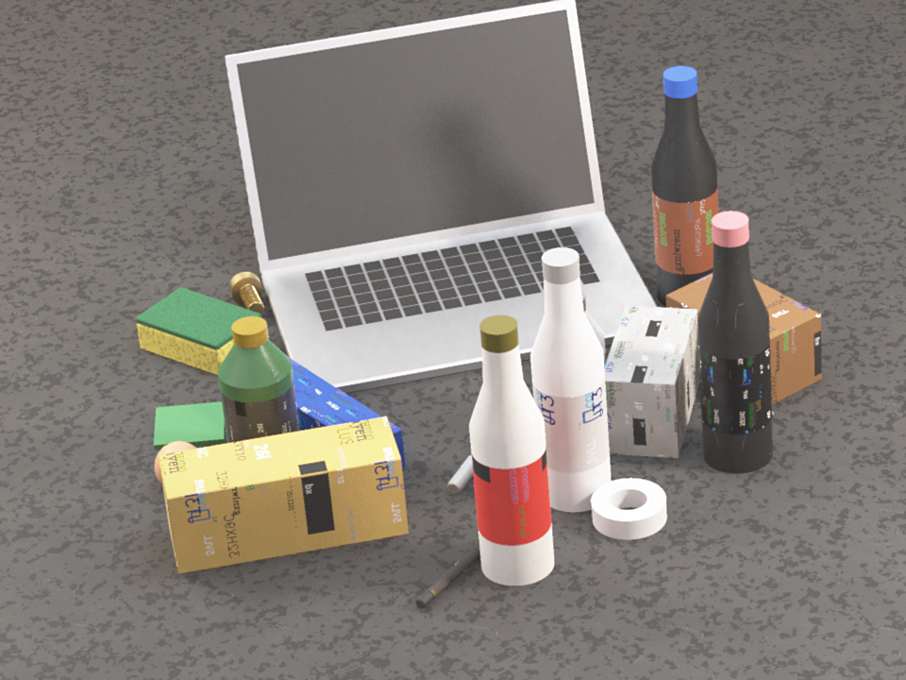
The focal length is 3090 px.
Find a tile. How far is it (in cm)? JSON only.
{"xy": [190, 425], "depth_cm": 275.3}
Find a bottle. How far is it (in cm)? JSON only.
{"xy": [734, 356], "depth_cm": 256.9}
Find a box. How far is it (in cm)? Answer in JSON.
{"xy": [651, 381], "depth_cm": 262.4}
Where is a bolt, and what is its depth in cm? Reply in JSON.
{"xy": [247, 291], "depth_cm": 291.4}
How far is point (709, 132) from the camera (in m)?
3.163
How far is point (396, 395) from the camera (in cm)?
277.9
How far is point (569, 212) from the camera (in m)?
3.009
